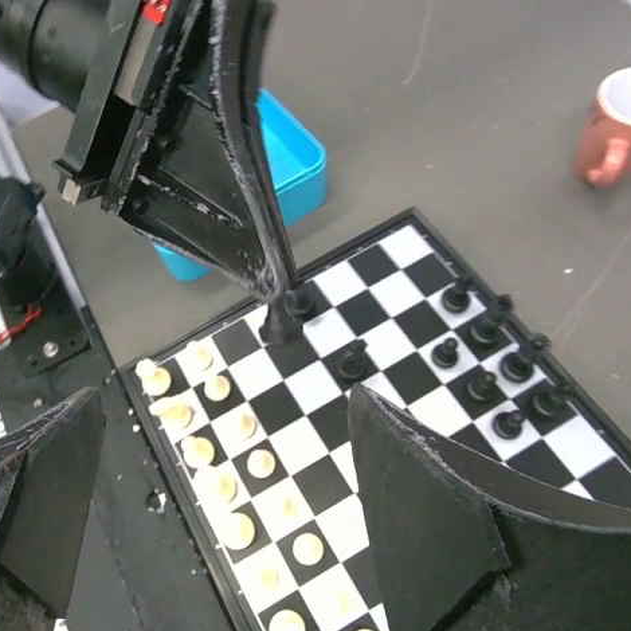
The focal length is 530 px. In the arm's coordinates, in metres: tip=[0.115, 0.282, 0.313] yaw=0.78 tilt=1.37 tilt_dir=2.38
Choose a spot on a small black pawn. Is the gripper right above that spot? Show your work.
Small black pawn: at (506, 423)
Where the gripper would land: (283, 529)
Offset right in the picture ~ 0.168 m
Offset up in the picture ~ 0.067 m
Picture right, in the arm's axes = (cos(yaw), sin(yaw)) = (cos(0.78), sin(0.78)) = (0.711, 0.703)
Picture up, in the arm's axes = (-sin(yaw), cos(yaw)) = (-0.703, 0.711)
Move = offset right * picture right + offset up * picture up = 0.168 * (0.711, 0.703) + 0.067 * (-0.703, 0.711) = (0.072, 0.166) m
Goal = tip + move = (0.115, 0.282) + (0.072, 0.166) = (0.187, 0.448) m
Distance to move = sqrt(0.072**2 + 0.166**2) = 0.181 m
Lined up (within 0.02 m)? 0.181 >= 0.02, so no
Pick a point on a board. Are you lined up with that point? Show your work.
Board: at (376, 289)
Where the gripper would land: (283, 529)
Offset right in the picture ~ 0.090 m
Offset up in the picture ~ 0.199 m
Picture right, in the arm's axes = (cos(yaw), sin(yaw)) = (cos(0.78), sin(0.78)) = (0.711, 0.703)
Picture up, in the arm's axes = (-sin(yaw), cos(yaw)) = (-0.703, 0.711)
Move = offset right * picture right + offset up * picture up = 0.090 * (0.711, 0.703) + 0.199 * (-0.703, 0.711) = (-0.076, 0.205) m
Goal = tip + move = (0.115, 0.282) + (-0.076, 0.205) = (0.039, 0.487) m
Distance to move = sqrt((-0.076)**2 + 0.205**2) = 0.219 m
Lined up (within 0.02 m)? 0.219 >= 0.02, so no
